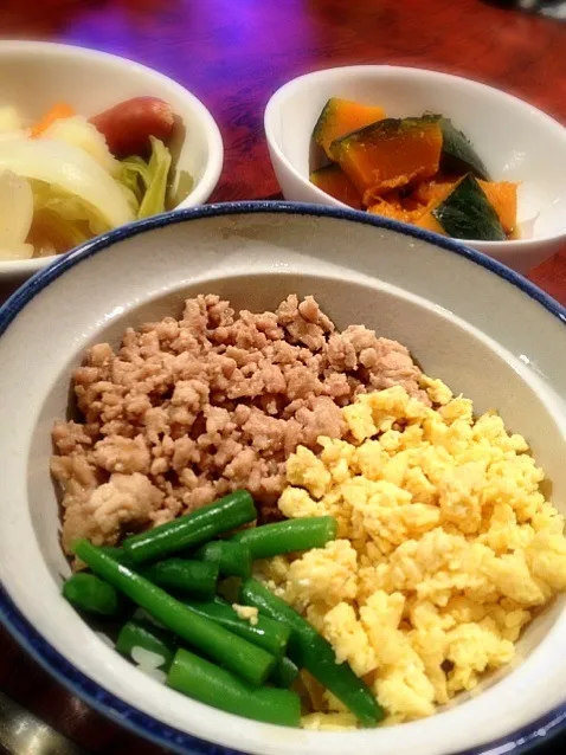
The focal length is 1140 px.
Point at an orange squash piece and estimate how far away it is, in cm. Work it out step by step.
Position in the image: (390, 155)
Edges: (342, 168), (441, 140)
Size in pixels = sqrt((441 - 342)^2 + (168 - 140)^2) = 103 px
True size ≈ 3.5 cm
Depth = focal length * true size / size in pixels = 1140 * 3.5 / 103 = 38.7 cm
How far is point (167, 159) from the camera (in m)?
0.391
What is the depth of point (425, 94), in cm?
43.2
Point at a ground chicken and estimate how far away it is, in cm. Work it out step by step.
Position in the image: (208, 408)
Edges: (56, 476), (393, 341)
Size in pixels = sqrt((393 - 56)^2 + (476 - 341)^2) = 363 px
True size ≈ 10.0 cm
Depth = focal length * true size / size in pixels = 1140 * 10.0 / 363 = 31.4 cm
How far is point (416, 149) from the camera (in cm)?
39.6
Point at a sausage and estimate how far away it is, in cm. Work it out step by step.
Position in the image: (135, 124)
Edges: (101, 133), (173, 114)
Size in pixels = sqrt((173 - 101)^2 + (133 - 114)^2) = 74 px
True size ≈ 2.6 cm
Depth = focal length * true size / size in pixels = 1140 * 2.6 / 74 = 40.1 cm
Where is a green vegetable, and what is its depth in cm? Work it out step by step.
Position in the image: (181, 618)
Edges: (75, 547), (267, 675)
Size in pixels = sqrt((267 - 75)^2 + (675 - 547)^2) = 231 px
True size ≈ 5.7 cm
Depth = focal length * true size / size in pixels = 1140 * 5.7 / 231 = 28.1 cm
